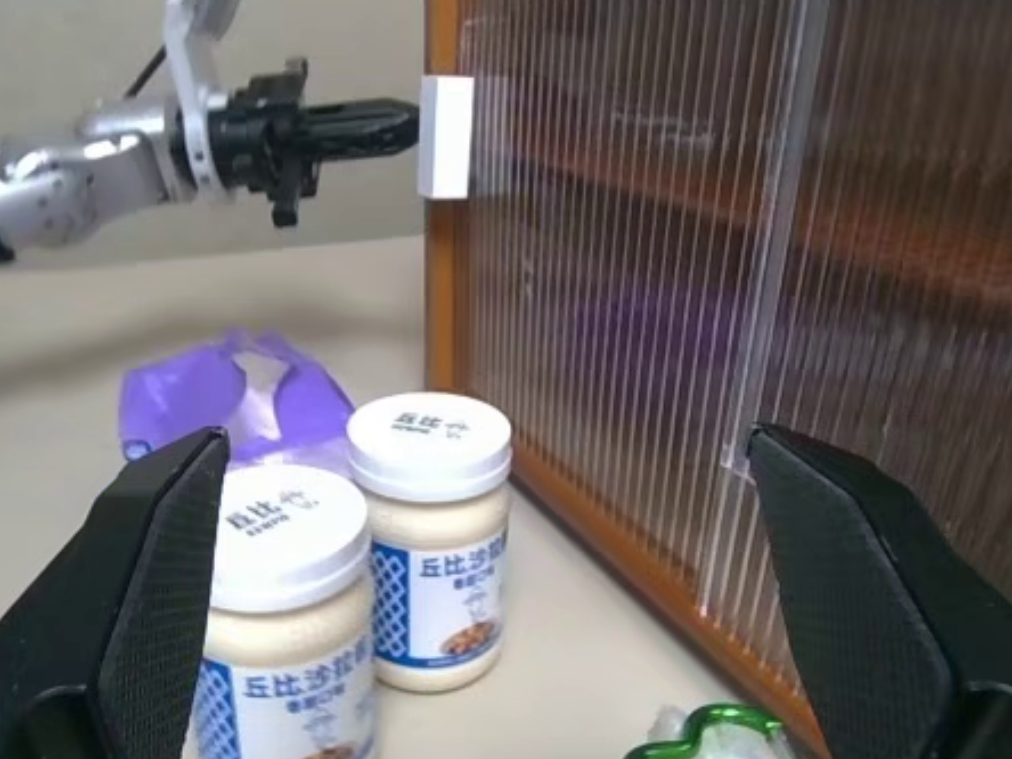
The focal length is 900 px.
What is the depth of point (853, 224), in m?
0.23
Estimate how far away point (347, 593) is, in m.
0.24
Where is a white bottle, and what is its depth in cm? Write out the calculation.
Location: (425, 452)
Edge pixels: (429, 393), (429, 691)
Apparent span = 691 − 393 = 298 px
Actual span ≈ 9.9 cm
Depth = focal length × actual span / apparent span = 900 × 9.9 / 298 = 29.9 cm
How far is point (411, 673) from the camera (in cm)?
29.7
